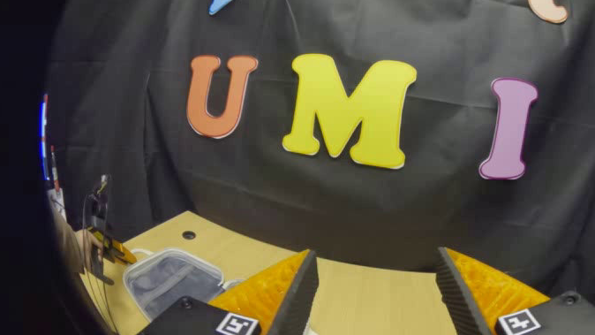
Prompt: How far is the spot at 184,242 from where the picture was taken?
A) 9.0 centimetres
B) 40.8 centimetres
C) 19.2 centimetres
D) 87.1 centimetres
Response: D) 87.1 centimetres

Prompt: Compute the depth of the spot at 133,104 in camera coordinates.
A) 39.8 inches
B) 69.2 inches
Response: A) 39.8 inches

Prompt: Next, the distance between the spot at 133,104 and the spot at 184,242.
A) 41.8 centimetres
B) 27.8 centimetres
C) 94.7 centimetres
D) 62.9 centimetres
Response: D) 62.9 centimetres

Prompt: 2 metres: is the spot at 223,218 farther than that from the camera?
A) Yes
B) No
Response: B) No

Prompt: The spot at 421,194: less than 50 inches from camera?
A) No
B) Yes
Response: B) Yes

